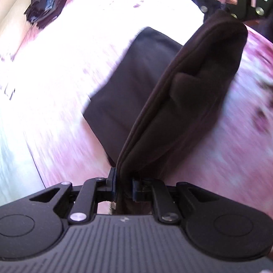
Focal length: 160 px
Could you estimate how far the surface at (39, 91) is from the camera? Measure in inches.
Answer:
Approx. 21.5in.
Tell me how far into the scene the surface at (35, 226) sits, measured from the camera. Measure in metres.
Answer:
Approx. 0.046m.
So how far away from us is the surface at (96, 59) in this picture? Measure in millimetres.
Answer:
Approx. 406mm.
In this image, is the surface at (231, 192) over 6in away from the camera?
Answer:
Yes.
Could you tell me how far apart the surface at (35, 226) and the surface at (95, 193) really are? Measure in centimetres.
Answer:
Approx. 4.2cm.
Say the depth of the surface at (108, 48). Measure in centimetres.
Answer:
Approx. 39.1cm.
